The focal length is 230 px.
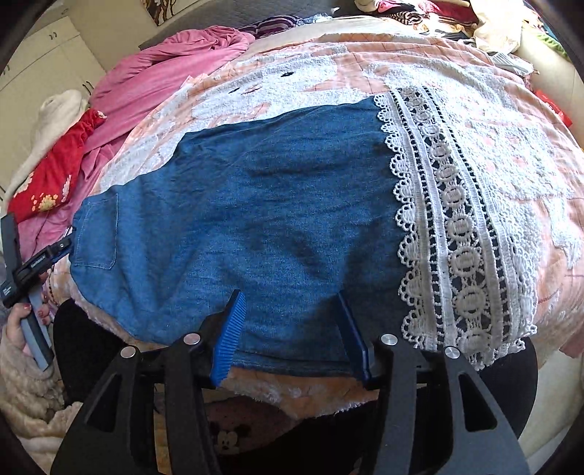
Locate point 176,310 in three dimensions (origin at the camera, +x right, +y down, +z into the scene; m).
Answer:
(-0.083, 0.051, 0.143)

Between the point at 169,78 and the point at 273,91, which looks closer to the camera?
the point at 273,91

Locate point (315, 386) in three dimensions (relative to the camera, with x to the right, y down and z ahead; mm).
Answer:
(18, 100, 129)

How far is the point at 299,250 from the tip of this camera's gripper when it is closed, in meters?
0.031

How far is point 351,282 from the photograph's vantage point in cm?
11.2

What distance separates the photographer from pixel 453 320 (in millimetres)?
79

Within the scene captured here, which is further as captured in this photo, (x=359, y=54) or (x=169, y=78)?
(x=169, y=78)

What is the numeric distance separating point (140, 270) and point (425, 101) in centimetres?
29.1

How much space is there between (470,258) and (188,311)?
0.566 feet

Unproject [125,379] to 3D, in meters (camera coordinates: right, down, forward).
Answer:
(-0.053, 0.045, 0.047)

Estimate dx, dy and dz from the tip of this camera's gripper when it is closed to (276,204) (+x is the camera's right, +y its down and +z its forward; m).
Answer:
(-0.010, -0.061, 0.022)

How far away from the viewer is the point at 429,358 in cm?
6.4

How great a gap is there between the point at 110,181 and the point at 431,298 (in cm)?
62.0

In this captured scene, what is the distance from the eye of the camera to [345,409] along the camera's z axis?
11.3 centimetres

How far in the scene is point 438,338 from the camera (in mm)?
81

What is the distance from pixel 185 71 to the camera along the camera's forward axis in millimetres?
624

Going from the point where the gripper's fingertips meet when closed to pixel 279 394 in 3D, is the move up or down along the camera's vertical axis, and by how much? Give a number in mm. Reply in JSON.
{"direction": "down", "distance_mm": 86}

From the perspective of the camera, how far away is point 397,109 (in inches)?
5.50

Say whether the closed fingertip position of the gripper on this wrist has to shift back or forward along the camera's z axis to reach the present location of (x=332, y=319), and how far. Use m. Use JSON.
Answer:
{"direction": "back", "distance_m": 0.020}

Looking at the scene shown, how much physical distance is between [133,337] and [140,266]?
0.226 ft

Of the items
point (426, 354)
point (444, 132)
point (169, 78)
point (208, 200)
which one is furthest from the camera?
point (169, 78)

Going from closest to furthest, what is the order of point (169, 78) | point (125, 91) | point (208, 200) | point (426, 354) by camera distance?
point (426, 354) → point (208, 200) → point (125, 91) → point (169, 78)

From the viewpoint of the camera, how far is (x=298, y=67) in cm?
33.3

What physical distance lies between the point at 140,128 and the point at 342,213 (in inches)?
30.43

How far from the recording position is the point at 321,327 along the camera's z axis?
0.110m

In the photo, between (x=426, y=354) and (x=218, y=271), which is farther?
(x=218, y=271)

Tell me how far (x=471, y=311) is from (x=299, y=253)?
0.099m
